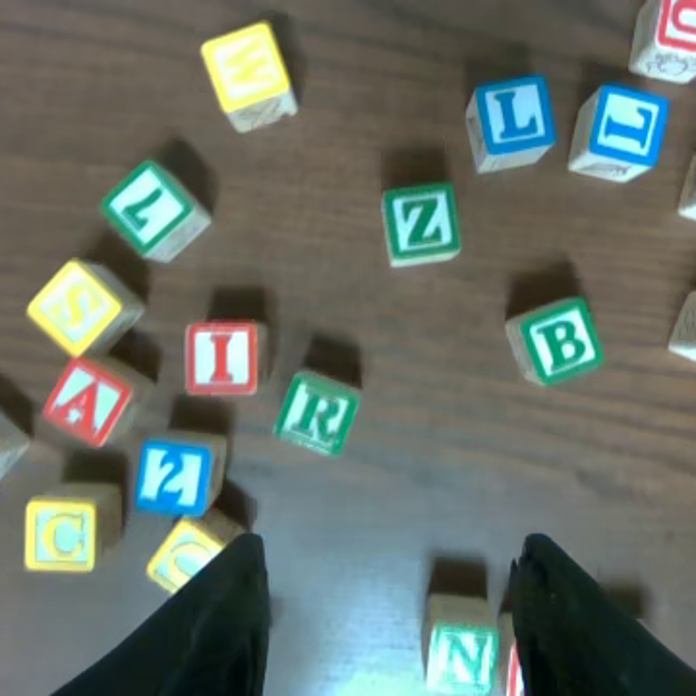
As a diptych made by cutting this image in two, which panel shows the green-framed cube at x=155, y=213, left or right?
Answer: left
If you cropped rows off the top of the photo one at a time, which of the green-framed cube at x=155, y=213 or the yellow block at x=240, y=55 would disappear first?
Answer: the yellow block
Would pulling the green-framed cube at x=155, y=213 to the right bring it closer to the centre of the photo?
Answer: yes
